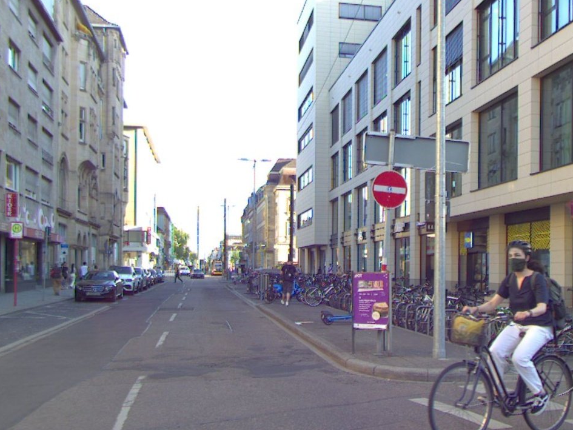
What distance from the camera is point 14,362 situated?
33.5ft

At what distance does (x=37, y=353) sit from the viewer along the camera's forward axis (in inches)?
435

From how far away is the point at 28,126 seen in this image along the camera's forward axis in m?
36.5

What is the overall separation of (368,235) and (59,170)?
23944mm

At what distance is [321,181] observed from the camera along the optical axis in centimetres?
6201

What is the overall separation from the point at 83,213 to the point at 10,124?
59.2 ft

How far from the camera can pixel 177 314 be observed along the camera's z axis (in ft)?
61.3

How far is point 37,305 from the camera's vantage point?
23.1 m

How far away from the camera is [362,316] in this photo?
30.4 feet

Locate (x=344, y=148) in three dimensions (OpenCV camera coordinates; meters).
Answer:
(5.60, -6.04, 57.17)

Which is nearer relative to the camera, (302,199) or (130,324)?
(130,324)

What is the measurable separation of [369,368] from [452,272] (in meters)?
23.7

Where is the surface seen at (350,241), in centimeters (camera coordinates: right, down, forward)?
(555, 220, 5170)

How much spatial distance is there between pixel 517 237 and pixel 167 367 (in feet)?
64.5

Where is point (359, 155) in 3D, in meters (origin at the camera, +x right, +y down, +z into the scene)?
(1.20, -0.92, 9.79)

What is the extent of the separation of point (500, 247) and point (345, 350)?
18.4m

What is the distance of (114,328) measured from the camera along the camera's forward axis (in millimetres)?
15102

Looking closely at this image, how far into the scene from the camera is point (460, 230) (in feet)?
101

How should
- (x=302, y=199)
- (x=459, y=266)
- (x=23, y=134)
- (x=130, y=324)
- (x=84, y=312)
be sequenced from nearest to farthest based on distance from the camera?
(x=130, y=324)
(x=84, y=312)
(x=459, y=266)
(x=23, y=134)
(x=302, y=199)

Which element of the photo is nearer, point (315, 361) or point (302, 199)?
point (315, 361)

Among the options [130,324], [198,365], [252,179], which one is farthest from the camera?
[252,179]

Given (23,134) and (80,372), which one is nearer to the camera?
(80,372)

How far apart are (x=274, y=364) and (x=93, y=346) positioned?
4.36 metres
